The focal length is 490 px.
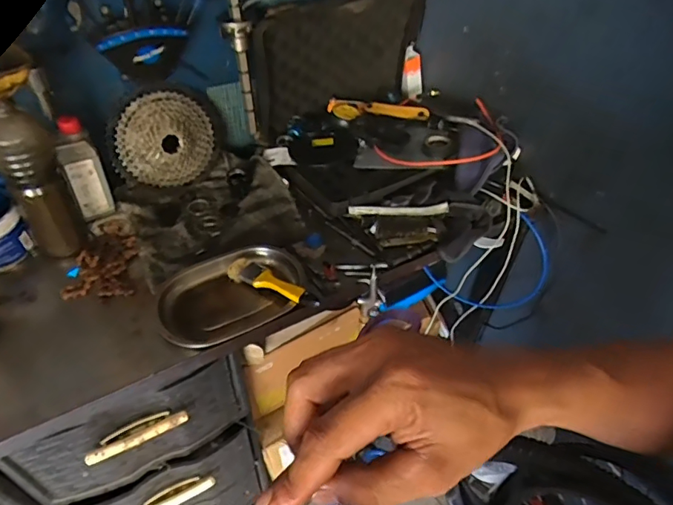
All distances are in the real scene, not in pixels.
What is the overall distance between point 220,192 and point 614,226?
702mm

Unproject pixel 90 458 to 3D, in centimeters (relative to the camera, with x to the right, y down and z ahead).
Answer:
(-33.8, 28.3, 66.8)

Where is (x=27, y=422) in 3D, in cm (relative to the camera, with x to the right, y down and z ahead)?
(-40.4, 22.2, 63.4)

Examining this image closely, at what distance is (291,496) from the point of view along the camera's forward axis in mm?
230

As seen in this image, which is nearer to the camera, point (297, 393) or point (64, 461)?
point (297, 393)

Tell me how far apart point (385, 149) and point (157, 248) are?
0.436 m

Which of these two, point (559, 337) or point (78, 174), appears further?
point (559, 337)

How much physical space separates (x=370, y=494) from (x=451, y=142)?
0.739 metres

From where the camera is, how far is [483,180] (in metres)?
0.844

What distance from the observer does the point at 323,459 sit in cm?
22.6

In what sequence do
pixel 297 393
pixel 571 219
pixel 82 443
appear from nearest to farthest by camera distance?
pixel 297 393
pixel 82 443
pixel 571 219

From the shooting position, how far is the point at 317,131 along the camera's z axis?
96.3 cm

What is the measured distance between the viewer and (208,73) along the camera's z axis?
83.8 cm

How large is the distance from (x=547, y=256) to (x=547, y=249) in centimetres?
1.8

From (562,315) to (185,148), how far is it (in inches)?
31.44

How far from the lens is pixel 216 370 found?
0.729 m

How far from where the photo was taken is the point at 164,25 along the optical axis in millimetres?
715

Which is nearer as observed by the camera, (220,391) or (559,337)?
(220,391)

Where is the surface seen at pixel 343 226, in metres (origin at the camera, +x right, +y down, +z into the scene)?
(0.013, -0.046, 0.856)

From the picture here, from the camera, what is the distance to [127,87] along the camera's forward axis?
79.1cm

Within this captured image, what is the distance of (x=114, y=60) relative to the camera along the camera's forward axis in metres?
0.765

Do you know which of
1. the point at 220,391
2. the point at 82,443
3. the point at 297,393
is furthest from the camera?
the point at 220,391

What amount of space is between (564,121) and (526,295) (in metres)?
0.337
